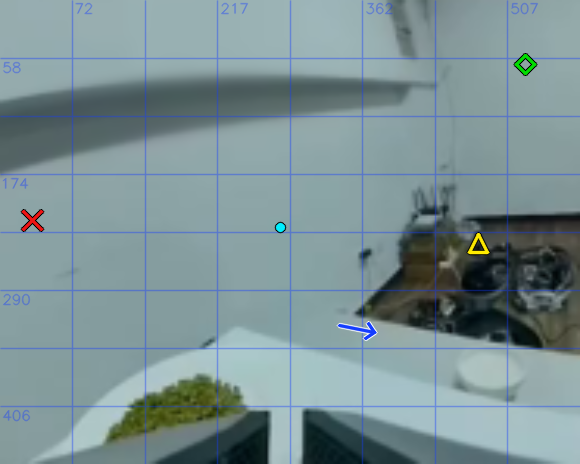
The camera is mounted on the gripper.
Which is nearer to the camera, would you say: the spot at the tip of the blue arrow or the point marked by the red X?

The spot at the tip of the blue arrow

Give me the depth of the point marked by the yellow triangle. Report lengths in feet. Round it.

9 ft

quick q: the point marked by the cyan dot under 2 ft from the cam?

No

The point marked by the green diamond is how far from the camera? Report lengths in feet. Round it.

8 ft

